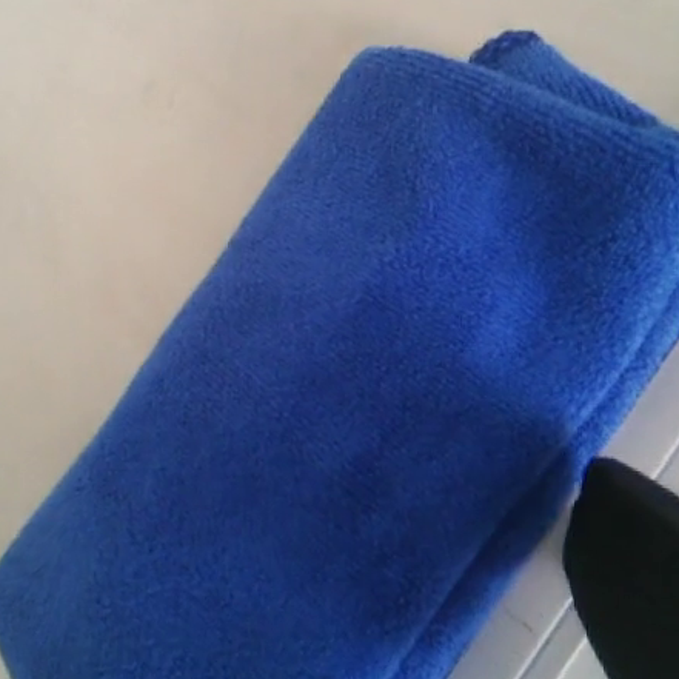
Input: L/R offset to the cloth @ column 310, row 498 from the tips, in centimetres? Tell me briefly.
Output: Looks like 0.4 centimeters right.
